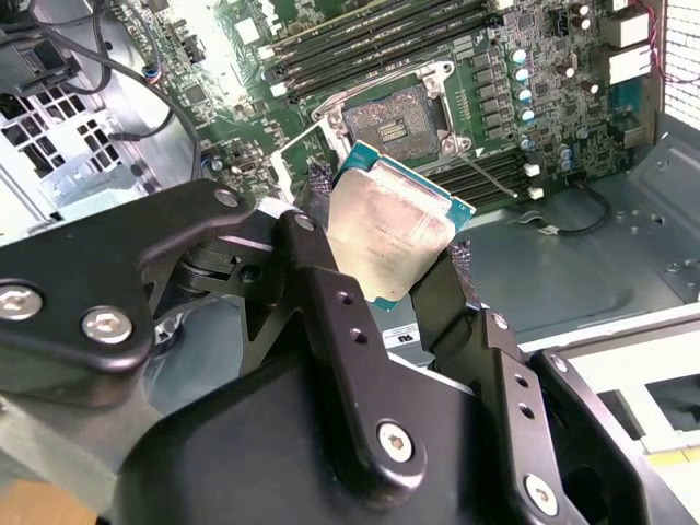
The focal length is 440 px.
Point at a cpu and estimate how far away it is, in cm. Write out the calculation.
Pixel: (396, 238)
Edge pixels: (329, 198), (434, 261)
Apparent size = √((434 − 329)² + (261 − 198)²) = 122 px
True size ≈ 4.0 cm
Distance = focal length × true size ÷ apparent size = 440 × 4.0 ÷ 122 = 14.4 cm
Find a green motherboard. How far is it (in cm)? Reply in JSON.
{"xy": [235, 108], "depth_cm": 30.8}
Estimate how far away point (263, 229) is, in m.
0.112
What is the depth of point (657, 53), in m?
0.252
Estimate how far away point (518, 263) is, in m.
0.298
